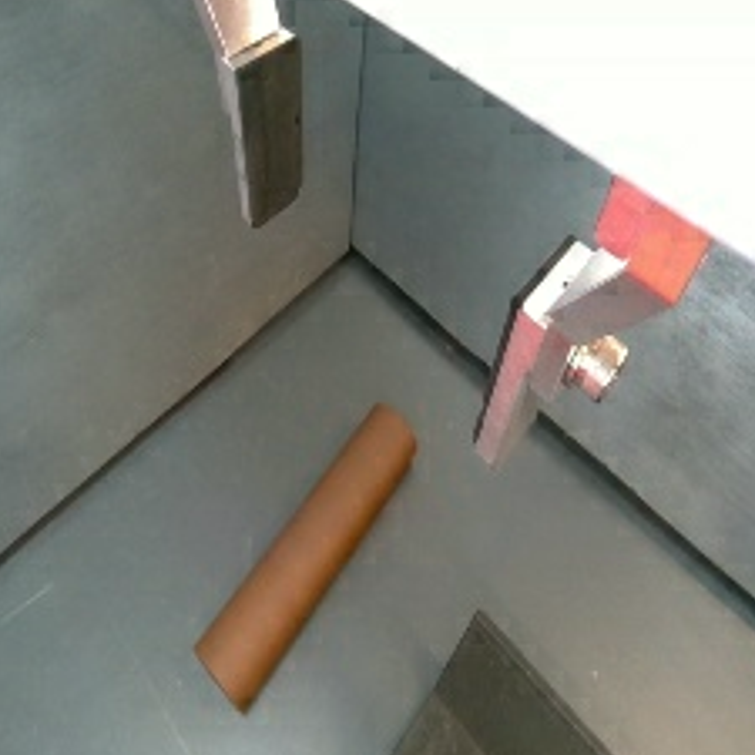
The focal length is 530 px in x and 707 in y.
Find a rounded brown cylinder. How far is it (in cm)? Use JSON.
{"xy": [246, 642], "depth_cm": 25.8}
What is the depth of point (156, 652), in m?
0.278
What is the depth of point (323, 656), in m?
0.277
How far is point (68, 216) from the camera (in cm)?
30.6
